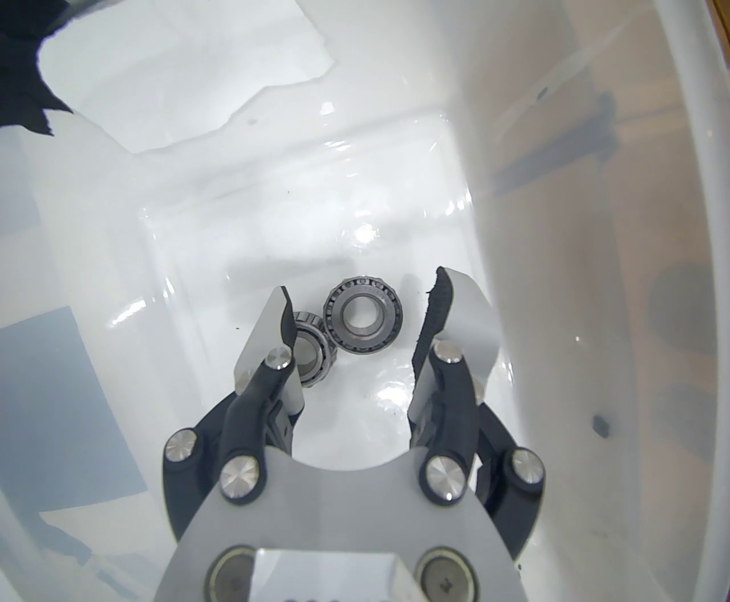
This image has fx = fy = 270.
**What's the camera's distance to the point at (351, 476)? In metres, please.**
Around 0.058 metres.

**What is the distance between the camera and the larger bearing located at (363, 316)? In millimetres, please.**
That's 138 millimetres.

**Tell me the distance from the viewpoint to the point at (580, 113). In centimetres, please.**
Estimated at 7.5 centimetres.

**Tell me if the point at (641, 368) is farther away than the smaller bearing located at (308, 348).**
no

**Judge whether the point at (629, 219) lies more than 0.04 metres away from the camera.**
yes

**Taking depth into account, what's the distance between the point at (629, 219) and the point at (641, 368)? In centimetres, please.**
Estimated: 4.7 centimetres.

